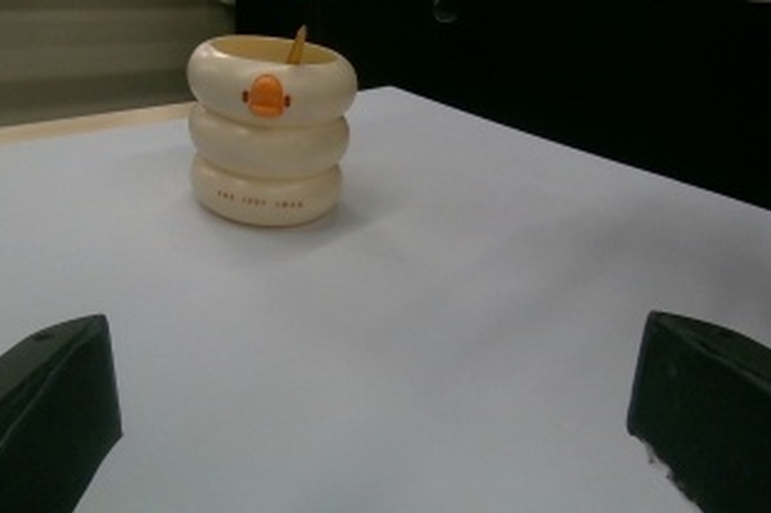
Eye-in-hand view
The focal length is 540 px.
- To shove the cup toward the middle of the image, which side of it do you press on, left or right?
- Left.
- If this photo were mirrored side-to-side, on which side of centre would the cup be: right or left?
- Right.
